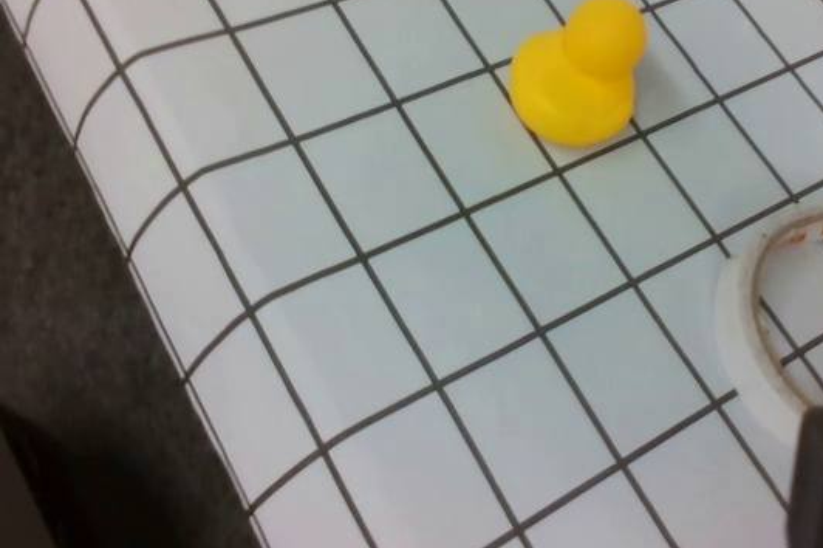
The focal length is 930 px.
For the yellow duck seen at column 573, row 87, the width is 5.2 centimetres.
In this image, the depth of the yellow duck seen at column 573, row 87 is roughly 32.9 centimetres.
